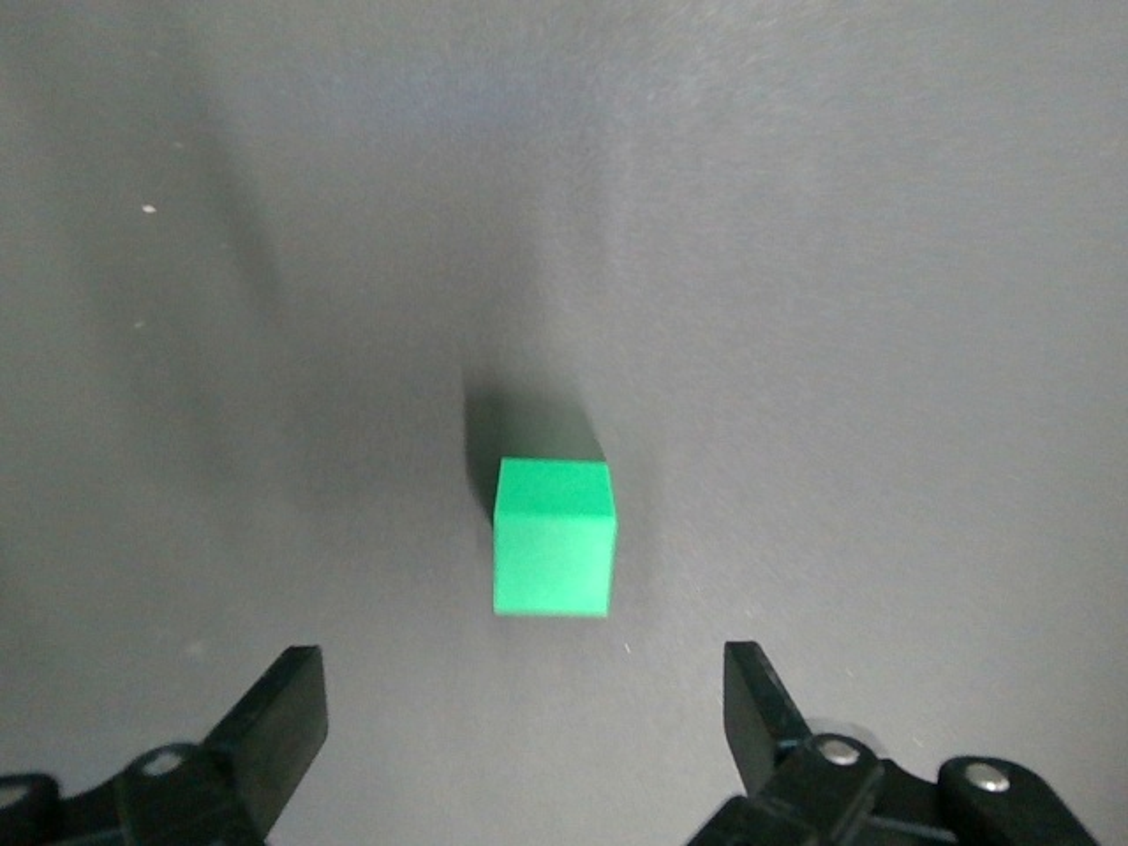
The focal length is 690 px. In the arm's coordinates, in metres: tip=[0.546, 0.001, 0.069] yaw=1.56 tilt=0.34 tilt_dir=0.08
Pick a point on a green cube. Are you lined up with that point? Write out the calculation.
Green cube: at (552, 534)
Where the gripper would land: (529, 588)
Gap right in the image ≈ 0.008 m
Gap up in the image ≈ 0.017 m
Image right, in the arm's axes = (cos(yaw), sin(yaw)) = (cos(1.56), sin(1.56)) = (0.011, 1.000)
Image up, in the arm's axes = (-sin(yaw), cos(yaw)) = (-1.000, 0.011)
Move = gap right × image right + gap up × image up = 0.008 × (0.011, 1.000) + 0.017 × (-1.000, 0.011) = (-0.017, 0.008) m
Goal = tip + move = (0.546, 0.001) + (-0.017, 0.008) = (0.529, 0.009) m
Length of the move = √((-0.017)² + 0.008²) = 0.019 m
Lined up (within 0.02 m)? 0.019 < 0.02, so yes
